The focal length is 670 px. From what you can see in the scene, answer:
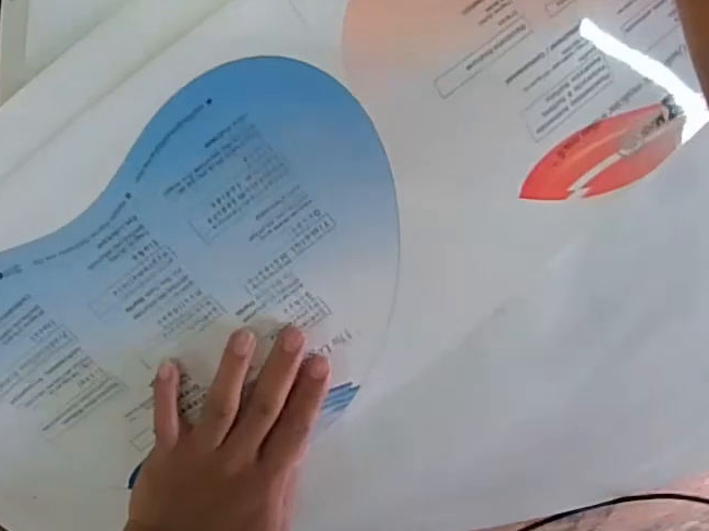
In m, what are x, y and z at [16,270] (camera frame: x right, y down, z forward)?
(-0.183, 0.008, 0.330)

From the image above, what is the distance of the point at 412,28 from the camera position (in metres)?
0.346

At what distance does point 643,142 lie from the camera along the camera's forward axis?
1.342 ft

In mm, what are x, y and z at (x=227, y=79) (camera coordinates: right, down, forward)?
(-66, -94, 328)

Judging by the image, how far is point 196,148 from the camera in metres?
0.336

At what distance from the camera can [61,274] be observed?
0.339 metres

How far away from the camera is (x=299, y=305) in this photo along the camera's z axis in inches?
15.18

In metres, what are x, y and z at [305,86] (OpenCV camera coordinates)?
(-0.026, -0.094, 0.343)

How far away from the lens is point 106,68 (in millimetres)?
309

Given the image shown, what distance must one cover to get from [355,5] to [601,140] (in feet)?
0.596

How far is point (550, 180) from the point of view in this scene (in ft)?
1.318

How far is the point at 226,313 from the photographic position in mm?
374

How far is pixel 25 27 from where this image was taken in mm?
291
